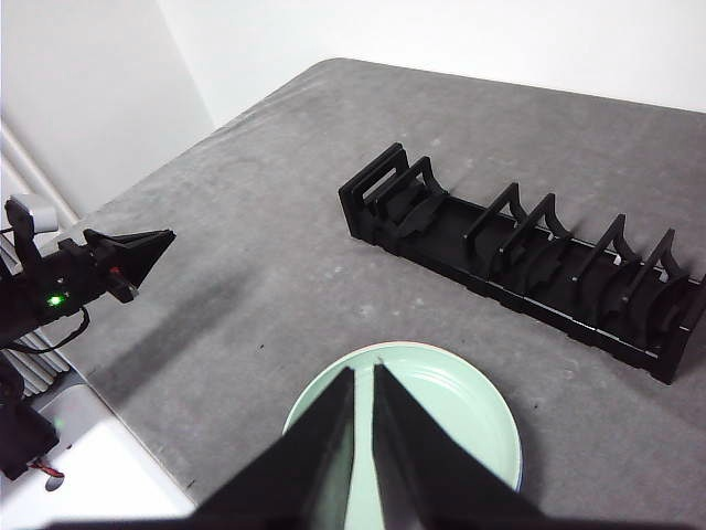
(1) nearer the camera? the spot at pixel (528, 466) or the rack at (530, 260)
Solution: The spot at pixel (528, 466).
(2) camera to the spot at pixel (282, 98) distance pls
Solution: Approx. 1.020 metres.
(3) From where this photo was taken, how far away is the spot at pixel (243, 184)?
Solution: Approx. 0.824 metres.
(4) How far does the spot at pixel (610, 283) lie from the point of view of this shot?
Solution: Approx. 0.505 metres.
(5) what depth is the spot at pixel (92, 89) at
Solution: Approx. 1.419 metres.
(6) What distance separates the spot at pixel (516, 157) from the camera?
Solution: Approx. 0.720 metres.
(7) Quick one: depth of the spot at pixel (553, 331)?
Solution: Approx. 0.506 metres.
